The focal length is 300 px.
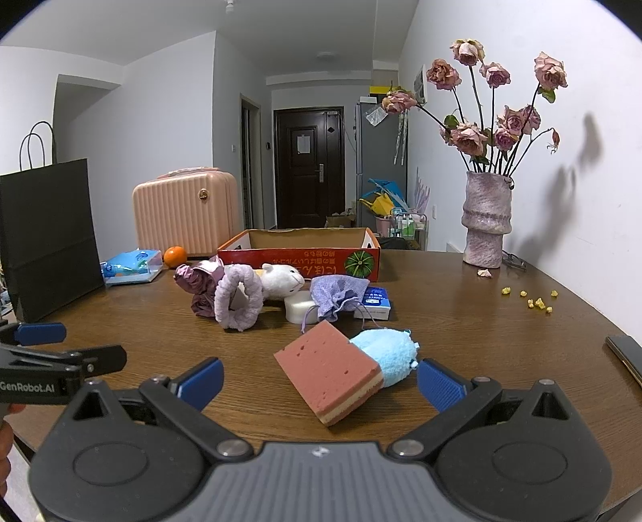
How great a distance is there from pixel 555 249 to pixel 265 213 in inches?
164.95

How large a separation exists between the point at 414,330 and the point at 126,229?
3661 mm

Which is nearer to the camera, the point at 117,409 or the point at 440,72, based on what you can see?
the point at 117,409

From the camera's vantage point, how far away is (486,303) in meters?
0.481

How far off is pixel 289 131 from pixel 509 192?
4.620 metres

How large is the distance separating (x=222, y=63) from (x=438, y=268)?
10.675ft

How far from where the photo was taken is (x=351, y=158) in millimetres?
4530

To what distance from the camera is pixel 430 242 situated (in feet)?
6.614

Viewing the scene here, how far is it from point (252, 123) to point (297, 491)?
452.8cm

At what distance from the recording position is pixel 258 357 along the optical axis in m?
0.352

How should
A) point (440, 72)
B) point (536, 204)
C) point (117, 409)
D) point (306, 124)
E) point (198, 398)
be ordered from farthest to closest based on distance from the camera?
point (306, 124) > point (536, 204) > point (440, 72) > point (198, 398) > point (117, 409)

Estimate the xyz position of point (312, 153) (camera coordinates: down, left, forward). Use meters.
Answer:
(-2.234, 0.159, 4.545)

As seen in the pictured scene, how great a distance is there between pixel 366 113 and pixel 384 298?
296.9 cm

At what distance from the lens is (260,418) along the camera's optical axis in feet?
0.846

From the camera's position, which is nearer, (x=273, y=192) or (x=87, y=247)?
(x=87, y=247)

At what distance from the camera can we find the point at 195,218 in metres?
0.721

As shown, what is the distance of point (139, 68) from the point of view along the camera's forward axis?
2.236m

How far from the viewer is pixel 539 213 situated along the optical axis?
0.663 metres

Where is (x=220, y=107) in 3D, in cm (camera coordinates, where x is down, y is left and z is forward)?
(-193.7, 107.3, 261.3)

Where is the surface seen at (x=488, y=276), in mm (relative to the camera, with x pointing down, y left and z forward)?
(-30, -376, 603)

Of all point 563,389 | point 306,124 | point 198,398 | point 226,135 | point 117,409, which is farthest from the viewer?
point 306,124

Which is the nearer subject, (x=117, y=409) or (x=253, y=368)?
(x=117, y=409)

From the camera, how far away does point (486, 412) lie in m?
0.073
